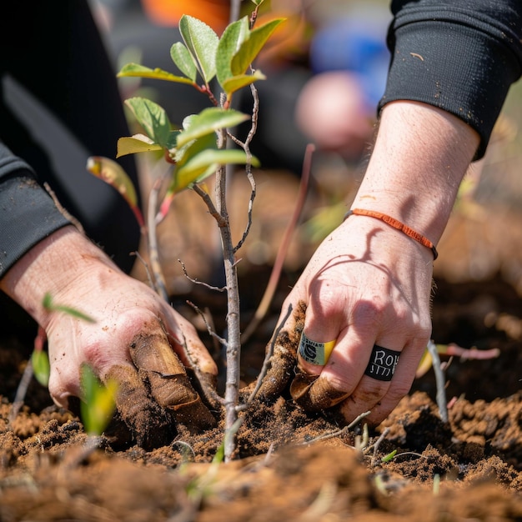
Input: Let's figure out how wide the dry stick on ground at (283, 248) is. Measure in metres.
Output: Approximately 0.008 meters.
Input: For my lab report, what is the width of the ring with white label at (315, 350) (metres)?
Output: Approximately 0.021 meters.
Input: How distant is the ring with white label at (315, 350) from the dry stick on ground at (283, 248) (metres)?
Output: Approximately 0.183 meters.
